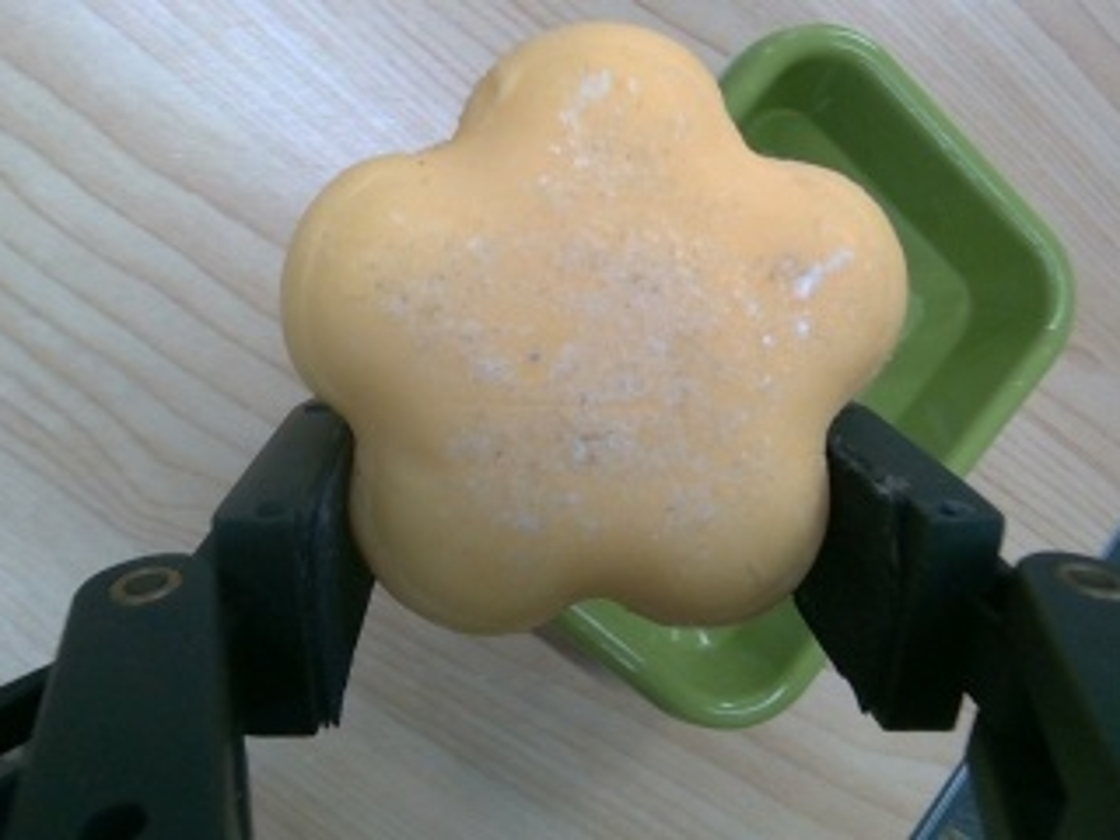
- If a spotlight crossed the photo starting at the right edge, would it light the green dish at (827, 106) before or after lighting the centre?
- Before.
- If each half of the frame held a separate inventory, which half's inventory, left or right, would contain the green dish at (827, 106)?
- Right.
